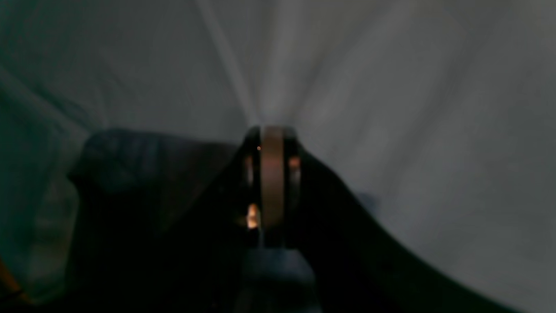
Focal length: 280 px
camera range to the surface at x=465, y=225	0.158 m
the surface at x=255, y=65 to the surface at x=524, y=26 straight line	0.169 m
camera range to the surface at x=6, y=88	0.333 m
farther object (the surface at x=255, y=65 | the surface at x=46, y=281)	the surface at x=46, y=281
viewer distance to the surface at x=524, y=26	0.159 m
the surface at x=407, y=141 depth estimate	0.173 m
